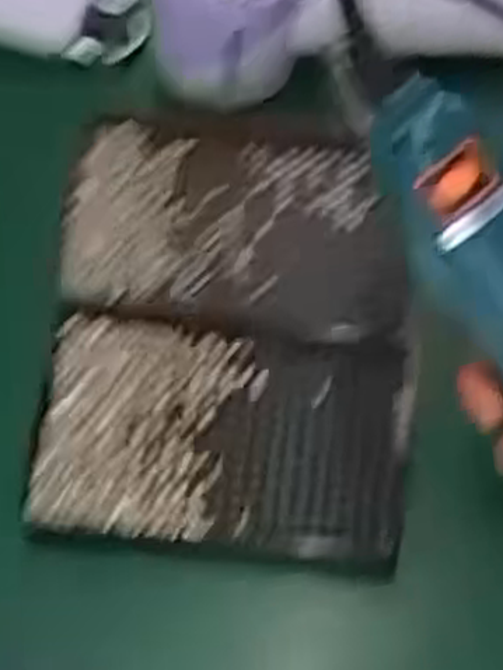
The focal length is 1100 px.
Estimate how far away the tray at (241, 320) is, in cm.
42.7
